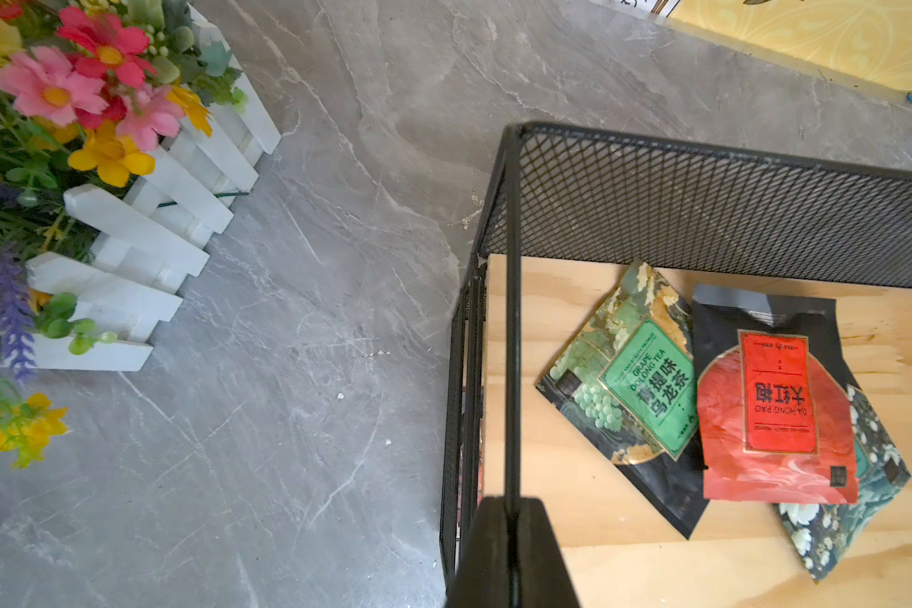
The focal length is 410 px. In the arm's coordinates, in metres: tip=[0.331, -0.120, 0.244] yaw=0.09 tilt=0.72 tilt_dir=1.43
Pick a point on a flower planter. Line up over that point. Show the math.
Flower planter: pixel (127, 235)
Where the gripper would land: (467, 465)
Gap right in the picture ≈ -0.193 m
Gap up in the picture ≈ 0.113 m
Picture right, in the arm's axes = (cos(yaw), sin(yaw)) = (cos(0.09), sin(0.09)) = (0.996, 0.090)
Picture up, in the arm's axes = (-sin(yaw), cos(yaw)) = (-0.090, 0.996)
Move = gap right * picture right + gap up * picture up = -0.193 * (0.996, 0.090) + 0.113 * (-0.090, 0.996) = (-0.202, 0.095) m
Target = tip + move = (0.331, -0.120) + (-0.202, 0.095) = (0.129, -0.025) m
Distance to move = sqrt((-0.202)^2 + 0.095^2) = 0.223 m
Lined up already (within 0.02 m)? 0.223 >= 0.02, so no
